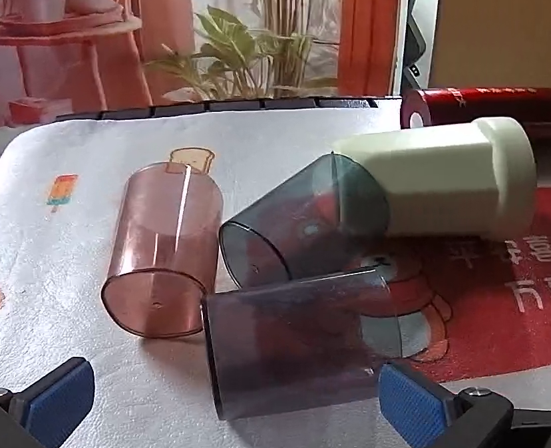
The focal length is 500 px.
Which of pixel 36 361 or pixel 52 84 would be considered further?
pixel 52 84

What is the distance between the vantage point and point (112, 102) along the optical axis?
1010 millimetres

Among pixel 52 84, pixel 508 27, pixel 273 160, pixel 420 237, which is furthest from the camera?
pixel 52 84

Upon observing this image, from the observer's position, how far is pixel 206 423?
0.245 m

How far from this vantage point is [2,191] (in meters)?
0.400

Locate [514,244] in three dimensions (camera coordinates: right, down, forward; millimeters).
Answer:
(184, 14, 351)

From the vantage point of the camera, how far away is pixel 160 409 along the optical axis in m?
0.251

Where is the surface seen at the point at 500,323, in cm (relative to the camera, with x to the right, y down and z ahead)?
(14.7, 6.2, 29.5)

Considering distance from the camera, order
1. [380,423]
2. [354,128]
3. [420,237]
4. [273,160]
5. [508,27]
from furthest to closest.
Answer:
[508,27], [354,128], [273,160], [420,237], [380,423]

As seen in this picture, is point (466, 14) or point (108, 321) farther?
point (466, 14)

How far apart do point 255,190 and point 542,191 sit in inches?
10.08

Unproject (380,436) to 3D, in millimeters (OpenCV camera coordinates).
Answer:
(56, 110, 240)

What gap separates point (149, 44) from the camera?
92.0 centimetres

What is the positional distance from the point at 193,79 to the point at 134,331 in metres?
0.768

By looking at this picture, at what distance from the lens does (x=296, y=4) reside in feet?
2.726

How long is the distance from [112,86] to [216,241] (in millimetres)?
819

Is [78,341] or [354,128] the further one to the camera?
[354,128]

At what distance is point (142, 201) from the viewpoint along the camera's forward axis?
28.8cm

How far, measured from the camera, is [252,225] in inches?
10.71

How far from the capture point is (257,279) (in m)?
0.287

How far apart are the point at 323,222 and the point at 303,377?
3.92 inches

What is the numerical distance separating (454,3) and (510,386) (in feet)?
2.379

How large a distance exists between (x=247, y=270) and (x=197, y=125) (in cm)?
23.0
